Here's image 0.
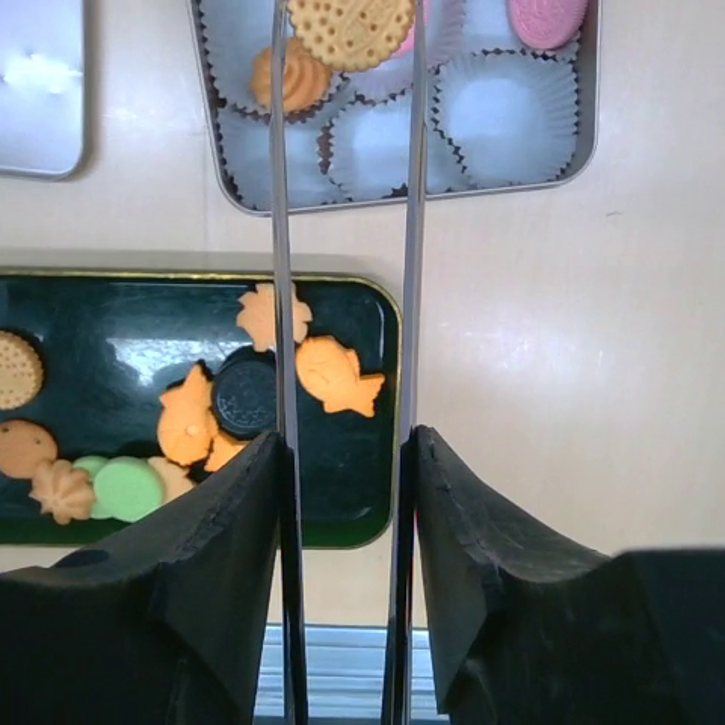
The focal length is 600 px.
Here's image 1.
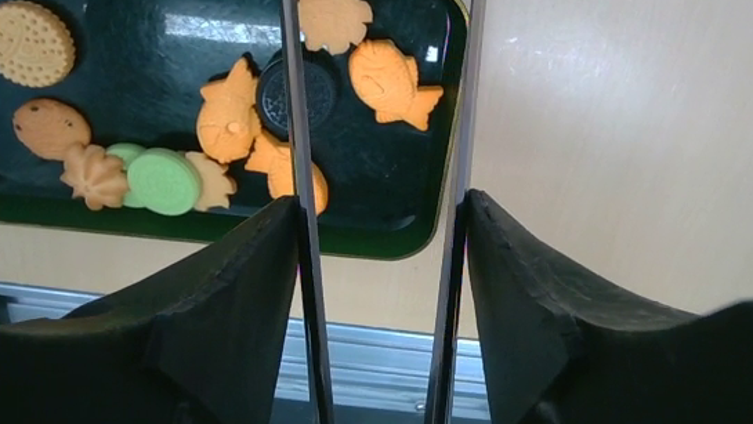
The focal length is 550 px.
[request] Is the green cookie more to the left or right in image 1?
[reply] left
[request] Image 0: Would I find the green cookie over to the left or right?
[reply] left
